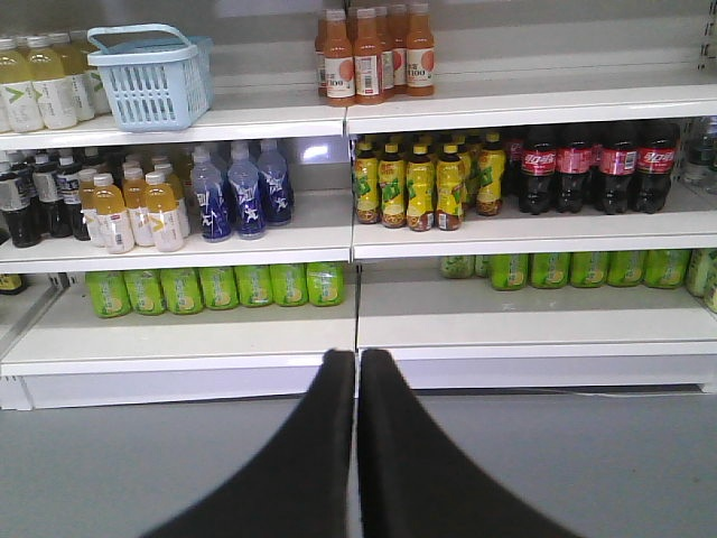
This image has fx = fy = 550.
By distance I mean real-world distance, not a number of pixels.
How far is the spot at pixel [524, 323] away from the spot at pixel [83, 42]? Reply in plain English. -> ~1.23 m
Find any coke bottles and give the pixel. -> [615, 168]
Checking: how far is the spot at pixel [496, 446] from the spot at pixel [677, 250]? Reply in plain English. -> 0.70 m
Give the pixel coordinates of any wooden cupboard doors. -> I don't see the wooden cupboard doors anywhere in the frame.
